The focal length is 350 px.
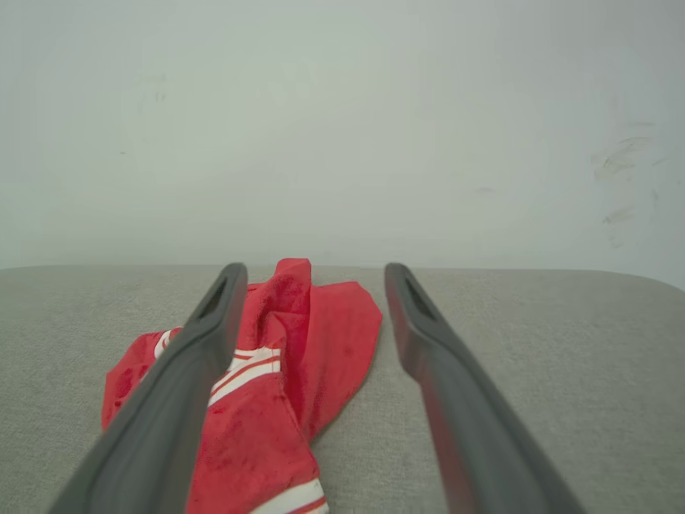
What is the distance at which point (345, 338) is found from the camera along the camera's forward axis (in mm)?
293

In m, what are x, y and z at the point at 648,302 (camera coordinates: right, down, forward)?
(0.335, 0.050, 0.396)

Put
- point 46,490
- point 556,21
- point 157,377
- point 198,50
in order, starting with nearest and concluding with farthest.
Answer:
1. point 157,377
2. point 46,490
3. point 556,21
4. point 198,50

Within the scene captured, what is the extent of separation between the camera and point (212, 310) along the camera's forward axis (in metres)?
0.087

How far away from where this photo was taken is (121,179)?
2.141 feet

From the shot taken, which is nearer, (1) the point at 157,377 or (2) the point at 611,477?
(1) the point at 157,377

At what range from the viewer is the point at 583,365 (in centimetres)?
30.3

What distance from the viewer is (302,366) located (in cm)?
24.8

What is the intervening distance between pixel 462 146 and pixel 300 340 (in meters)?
0.445

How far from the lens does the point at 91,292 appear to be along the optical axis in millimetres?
440

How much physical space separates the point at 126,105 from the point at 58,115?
0.515 ft

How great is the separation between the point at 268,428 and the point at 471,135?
528mm

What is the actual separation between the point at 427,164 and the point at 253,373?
0.478 metres

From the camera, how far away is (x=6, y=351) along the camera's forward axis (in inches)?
12.76

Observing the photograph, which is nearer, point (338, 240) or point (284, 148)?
point (284, 148)

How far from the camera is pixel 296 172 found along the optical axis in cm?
61.2

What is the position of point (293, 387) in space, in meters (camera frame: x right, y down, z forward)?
(-0.033, 0.088, 0.233)

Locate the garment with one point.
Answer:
(285, 370)
